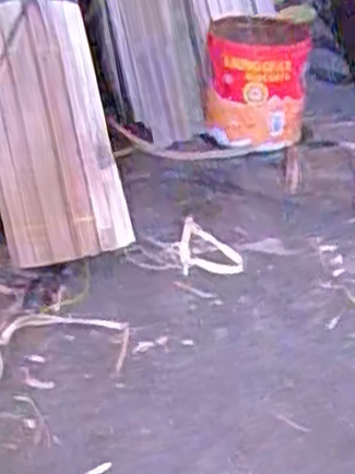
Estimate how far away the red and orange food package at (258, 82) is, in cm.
119.7
